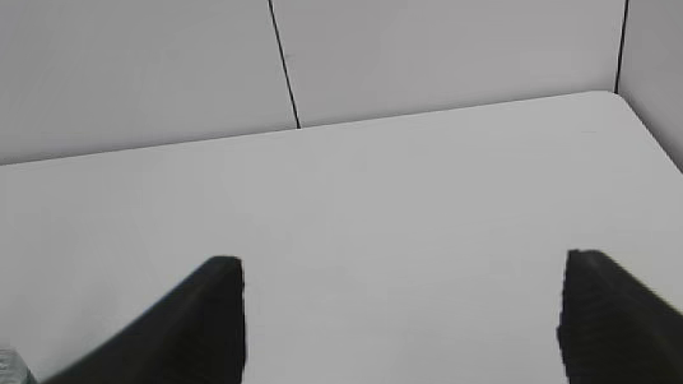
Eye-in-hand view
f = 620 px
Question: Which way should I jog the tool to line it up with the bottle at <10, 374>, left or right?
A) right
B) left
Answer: B

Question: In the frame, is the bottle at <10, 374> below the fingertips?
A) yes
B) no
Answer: A

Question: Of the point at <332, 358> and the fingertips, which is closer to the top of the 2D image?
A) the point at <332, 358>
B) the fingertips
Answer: B

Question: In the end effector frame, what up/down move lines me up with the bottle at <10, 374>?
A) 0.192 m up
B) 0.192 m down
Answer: B

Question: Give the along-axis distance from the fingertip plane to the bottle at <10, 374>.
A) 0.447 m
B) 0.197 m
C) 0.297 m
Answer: B

